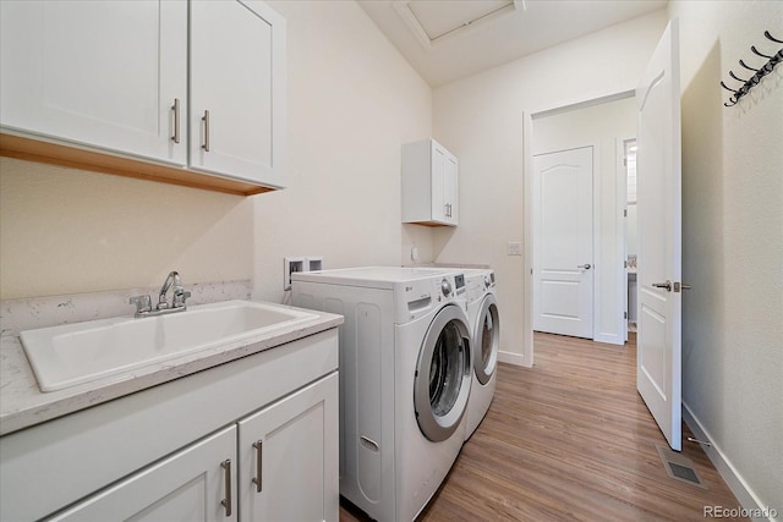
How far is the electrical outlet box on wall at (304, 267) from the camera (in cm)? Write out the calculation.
Opposite edges: (284, 268), (322, 268)
Real span: about 20.6 cm
Span in pixels = 322 - 284 = 38 px
Focal length: about 300 px
Distance from the camera = focal length * real span / span in pixels = 300 * 20.6 / 38 = 162.6 cm
